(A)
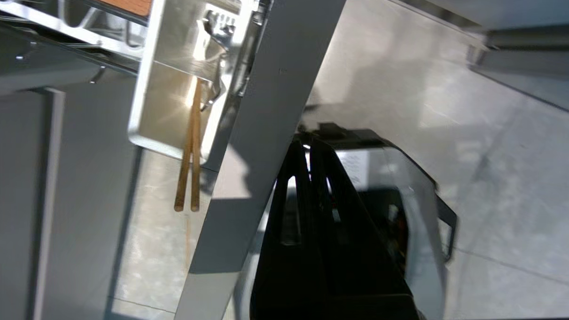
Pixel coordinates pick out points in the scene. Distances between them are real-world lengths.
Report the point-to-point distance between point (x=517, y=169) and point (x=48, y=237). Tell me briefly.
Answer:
roughly 121.2 centimetres
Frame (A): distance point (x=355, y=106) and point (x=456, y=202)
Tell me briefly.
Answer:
My estimate is 48.1 centimetres.
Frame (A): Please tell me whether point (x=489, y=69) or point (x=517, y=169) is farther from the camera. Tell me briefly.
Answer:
Farther: point (x=517, y=169)
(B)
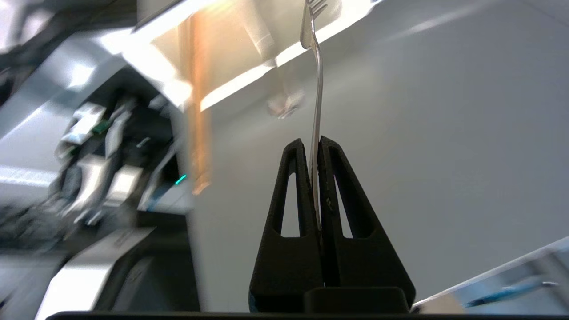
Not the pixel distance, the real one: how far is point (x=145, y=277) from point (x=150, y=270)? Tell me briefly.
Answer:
1.0 centimetres
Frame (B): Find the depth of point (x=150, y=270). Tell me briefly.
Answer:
It's about 37.4 centimetres away.
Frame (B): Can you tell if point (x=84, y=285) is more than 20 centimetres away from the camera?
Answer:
Yes
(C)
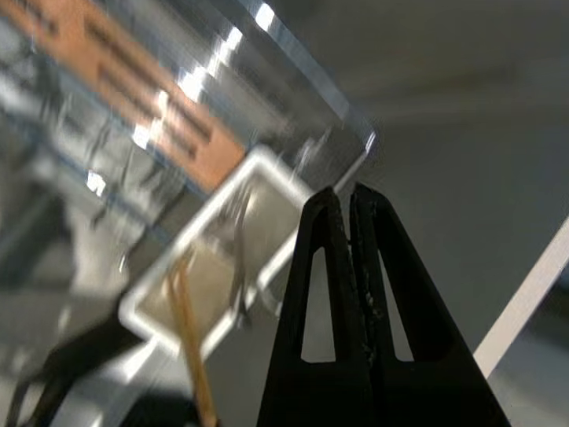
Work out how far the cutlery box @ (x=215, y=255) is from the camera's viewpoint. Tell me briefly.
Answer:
Somewhere near 41.3 centimetres.
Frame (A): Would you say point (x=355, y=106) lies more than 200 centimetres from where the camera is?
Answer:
No
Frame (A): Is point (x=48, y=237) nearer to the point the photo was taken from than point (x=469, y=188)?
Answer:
Yes
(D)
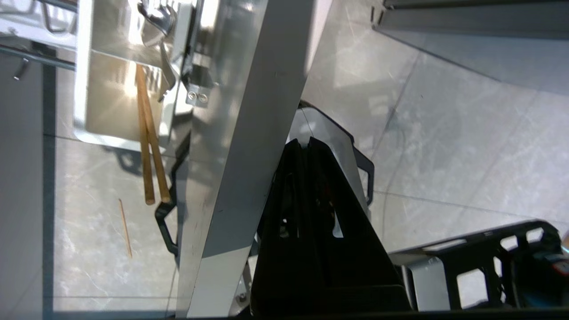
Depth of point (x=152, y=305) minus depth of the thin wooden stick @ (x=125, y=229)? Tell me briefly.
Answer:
Estimated 15.2 centimetres.
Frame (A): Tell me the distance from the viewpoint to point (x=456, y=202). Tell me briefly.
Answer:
Roughly 99.9 centimetres.
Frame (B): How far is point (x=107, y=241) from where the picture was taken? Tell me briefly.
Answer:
Somewhere near 36.1 centimetres.
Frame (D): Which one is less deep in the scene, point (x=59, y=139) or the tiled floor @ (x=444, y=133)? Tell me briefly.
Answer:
That's point (x=59, y=139).
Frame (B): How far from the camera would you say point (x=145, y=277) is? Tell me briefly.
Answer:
Close to 37.2 centimetres.
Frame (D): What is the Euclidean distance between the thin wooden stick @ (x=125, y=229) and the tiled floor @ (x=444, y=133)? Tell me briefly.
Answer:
roughly 117.1 centimetres
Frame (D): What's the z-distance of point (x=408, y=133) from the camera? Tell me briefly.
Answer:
Roughly 105.9 centimetres.
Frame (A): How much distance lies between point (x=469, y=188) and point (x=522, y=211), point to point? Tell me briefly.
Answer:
They're about 21.6 centimetres apart.
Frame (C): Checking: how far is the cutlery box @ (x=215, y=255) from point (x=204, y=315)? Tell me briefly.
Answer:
About 4.8 centimetres.
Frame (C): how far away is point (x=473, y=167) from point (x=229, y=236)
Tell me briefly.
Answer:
About 19.5 centimetres.
